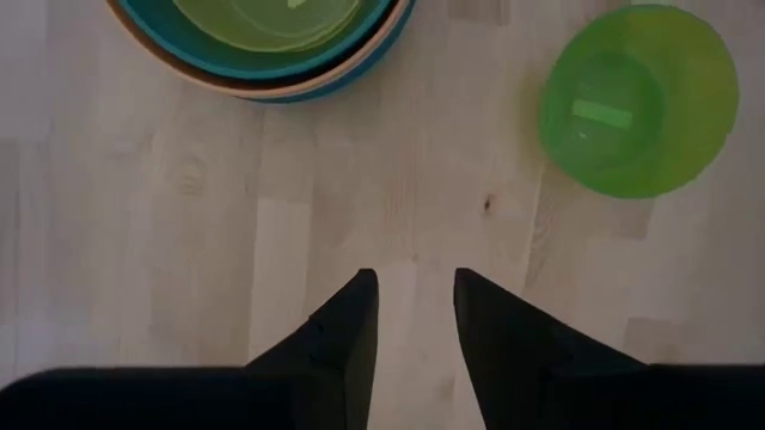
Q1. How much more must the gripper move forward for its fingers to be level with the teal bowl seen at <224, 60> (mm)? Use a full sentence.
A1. The teal bowl seen at <224, 60> lies ahead of the gripper tips, along the gripper axis, by 120 millimeters.

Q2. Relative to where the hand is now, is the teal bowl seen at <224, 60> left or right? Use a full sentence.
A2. Aligning the TCP with the teal bowl seen at <224, 60> requires a shift to the left.

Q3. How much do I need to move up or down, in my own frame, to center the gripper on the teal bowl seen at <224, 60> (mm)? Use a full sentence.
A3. The end-effector-frame vertical offset from the gripper line to the teal bowl seen at <224, 60> comes out to 64 millimeters up.

